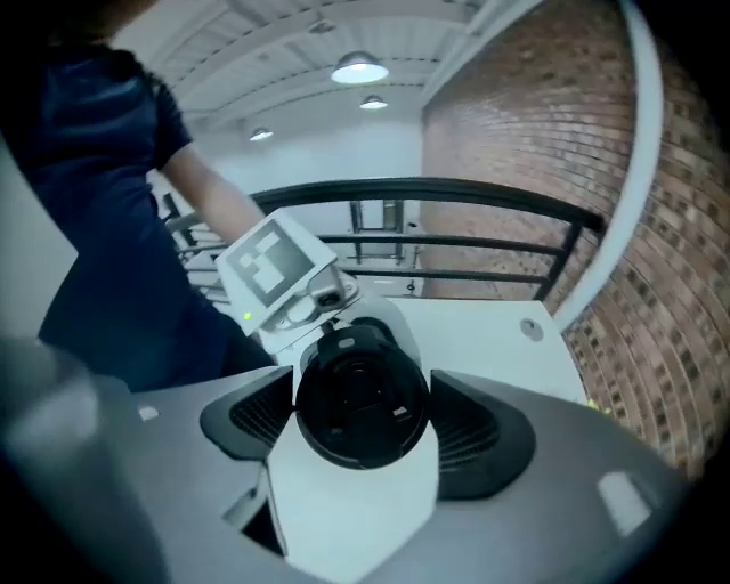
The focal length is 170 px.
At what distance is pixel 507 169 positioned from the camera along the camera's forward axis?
1027mm

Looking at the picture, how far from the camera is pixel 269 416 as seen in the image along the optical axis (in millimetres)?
59

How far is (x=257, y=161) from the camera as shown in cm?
333.6

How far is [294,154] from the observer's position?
341.1 cm

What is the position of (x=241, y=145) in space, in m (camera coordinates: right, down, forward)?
(-3.064, -3.489, 2.959)

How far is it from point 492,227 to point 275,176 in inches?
188.33

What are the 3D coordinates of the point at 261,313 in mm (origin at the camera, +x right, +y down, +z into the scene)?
(-82, 22, 124)

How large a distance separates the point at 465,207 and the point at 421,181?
75.71 inches

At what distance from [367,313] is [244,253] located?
12.3cm

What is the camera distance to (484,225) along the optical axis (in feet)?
4.994

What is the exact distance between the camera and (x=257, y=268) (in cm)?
13.0

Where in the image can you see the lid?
(362, 392)

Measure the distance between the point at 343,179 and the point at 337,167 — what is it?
4212mm

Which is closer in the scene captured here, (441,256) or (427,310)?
(427,310)

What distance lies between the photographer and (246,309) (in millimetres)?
122

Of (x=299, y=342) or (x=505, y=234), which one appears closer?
(x=299, y=342)

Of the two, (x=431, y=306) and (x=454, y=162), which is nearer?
(x=431, y=306)

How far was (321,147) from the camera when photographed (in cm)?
340.0
